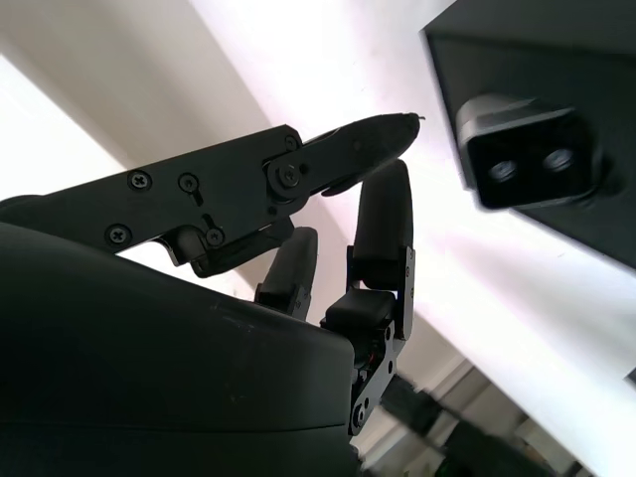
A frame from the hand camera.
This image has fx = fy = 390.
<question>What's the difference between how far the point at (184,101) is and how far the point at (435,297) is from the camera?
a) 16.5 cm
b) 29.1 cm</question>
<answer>b) 29.1 cm</answer>
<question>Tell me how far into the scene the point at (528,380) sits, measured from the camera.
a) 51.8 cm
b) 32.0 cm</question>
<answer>a) 51.8 cm</answer>
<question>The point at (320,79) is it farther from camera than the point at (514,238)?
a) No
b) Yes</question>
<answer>b) Yes</answer>
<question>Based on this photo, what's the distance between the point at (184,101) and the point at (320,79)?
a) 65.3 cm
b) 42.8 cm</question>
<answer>a) 65.3 cm</answer>
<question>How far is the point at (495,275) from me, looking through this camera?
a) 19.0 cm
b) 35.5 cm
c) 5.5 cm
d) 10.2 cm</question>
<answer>b) 35.5 cm</answer>
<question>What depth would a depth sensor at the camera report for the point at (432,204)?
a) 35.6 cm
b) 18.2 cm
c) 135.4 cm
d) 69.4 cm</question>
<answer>a) 35.6 cm</answer>
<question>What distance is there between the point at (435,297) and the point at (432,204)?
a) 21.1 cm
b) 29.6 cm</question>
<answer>b) 29.6 cm</answer>
